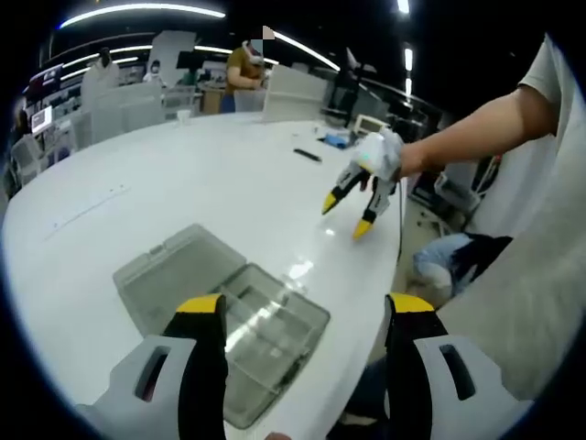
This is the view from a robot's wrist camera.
Tell me the distance between the camera and the spot at pixel 347,178. No need to be exact. Answer: 358 mm from the camera.
What is the distance between the camera and the spot at pixel 291,93? No need to be exact. Answer: Approximately 1108 mm.
Please determine how far apart the spot at pixel 163,215 and the spot at pixel 273,280 are. No need to be exact. Answer: I'd say 254 mm.
Roughly how far is the spot at pixel 347,178 from the spot at pixel 291,93 in the actual scene? No need to be exact. Answer: About 1056 mm, straight-line.
